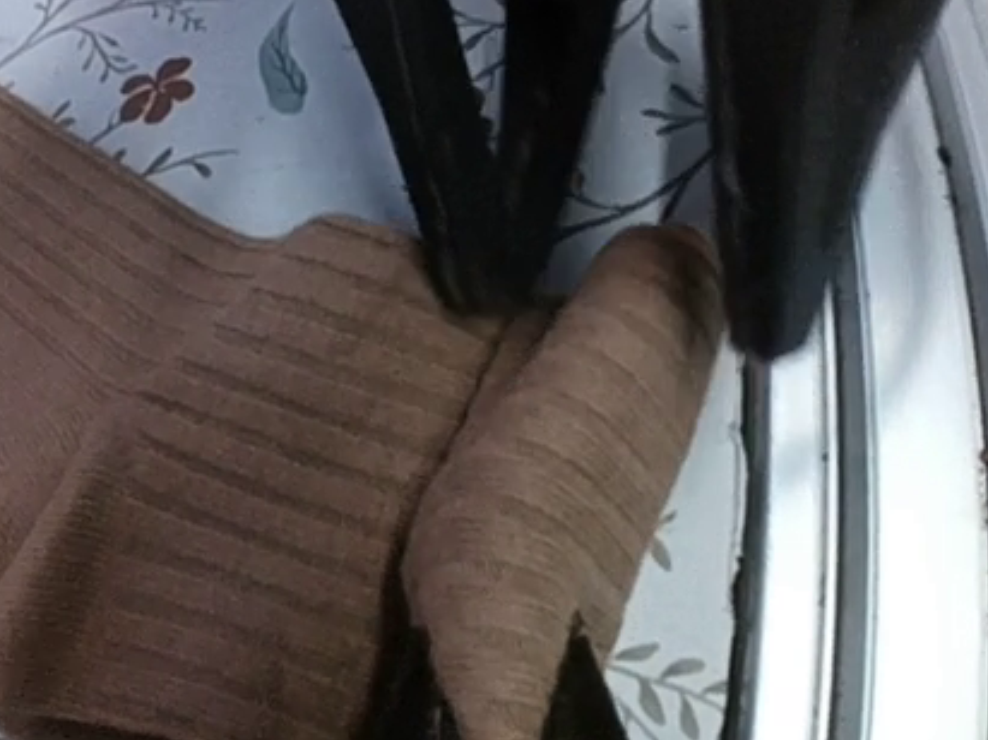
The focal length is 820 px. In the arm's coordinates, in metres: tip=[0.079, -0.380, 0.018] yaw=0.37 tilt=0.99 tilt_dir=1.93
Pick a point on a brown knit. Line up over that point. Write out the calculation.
Brown knit: at (138, 443)
Spot straight below the gripper: (500, 668)
Offset right in the image ≈ -0.050 m
Offset up in the image ≈ 0.027 m
Image right, in the arm's axes = (cos(yaw), sin(yaw)) = (cos(0.37), sin(0.37)) = (0.932, 0.362)
Image up, in the arm's axes = (-sin(yaw), cos(yaw)) = (-0.362, 0.932)
Move = offset right · image right + offset up · image up = -0.050 · (0.932, 0.362) + 0.027 · (-0.362, 0.932) = (-0.056, 0.007) m
New position = tip + move = (0.079, -0.380) + (-0.056, 0.007) = (0.023, -0.373) m
Distance to move = √((-0.056)² + 0.007²) = 0.056 m
Lined up to begin with (within 0.02 m)? 0.056 ≥ 0.02, so no
